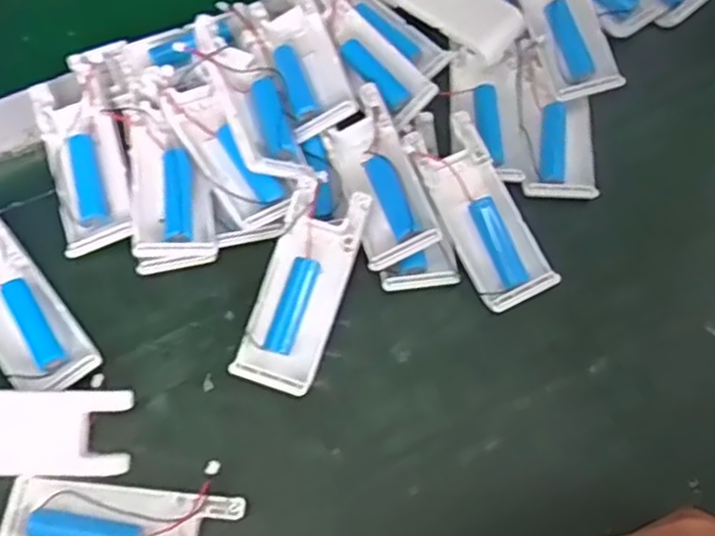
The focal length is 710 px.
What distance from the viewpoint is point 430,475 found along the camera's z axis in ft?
1.099

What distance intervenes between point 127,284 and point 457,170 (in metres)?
0.187

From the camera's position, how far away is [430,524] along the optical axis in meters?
0.328

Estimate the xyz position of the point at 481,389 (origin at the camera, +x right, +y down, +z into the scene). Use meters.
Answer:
(0.062, 0.061, 0.349)

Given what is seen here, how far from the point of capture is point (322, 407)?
1.142ft

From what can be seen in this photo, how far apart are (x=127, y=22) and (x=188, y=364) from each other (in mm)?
629

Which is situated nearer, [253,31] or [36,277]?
[36,277]

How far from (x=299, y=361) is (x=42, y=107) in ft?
0.675

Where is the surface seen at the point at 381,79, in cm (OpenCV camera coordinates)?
(1.4, -10.6, 39.9)

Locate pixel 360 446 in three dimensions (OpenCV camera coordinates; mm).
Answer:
(2, 86, 341)

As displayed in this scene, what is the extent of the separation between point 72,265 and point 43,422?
8.5 centimetres

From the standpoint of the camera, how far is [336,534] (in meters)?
0.331

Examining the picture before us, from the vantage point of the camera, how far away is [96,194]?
383 mm

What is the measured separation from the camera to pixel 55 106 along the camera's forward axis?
407mm

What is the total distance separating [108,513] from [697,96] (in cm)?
40.2

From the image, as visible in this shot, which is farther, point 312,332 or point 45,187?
point 45,187

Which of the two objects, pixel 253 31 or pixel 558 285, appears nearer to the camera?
pixel 558 285

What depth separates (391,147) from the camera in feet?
1.244

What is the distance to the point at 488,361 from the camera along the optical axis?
353 mm

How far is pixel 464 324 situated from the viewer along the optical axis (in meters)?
0.360

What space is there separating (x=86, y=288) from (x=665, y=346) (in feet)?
0.994
